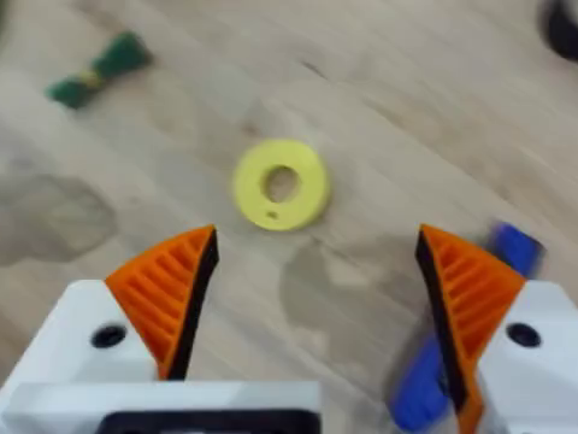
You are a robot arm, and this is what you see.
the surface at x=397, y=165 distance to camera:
17 inches
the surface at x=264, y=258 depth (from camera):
17 inches
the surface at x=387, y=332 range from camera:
17 inches
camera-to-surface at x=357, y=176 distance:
17 inches
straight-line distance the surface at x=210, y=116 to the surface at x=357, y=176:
6 inches
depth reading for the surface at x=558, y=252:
16 inches
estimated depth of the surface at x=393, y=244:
17 inches
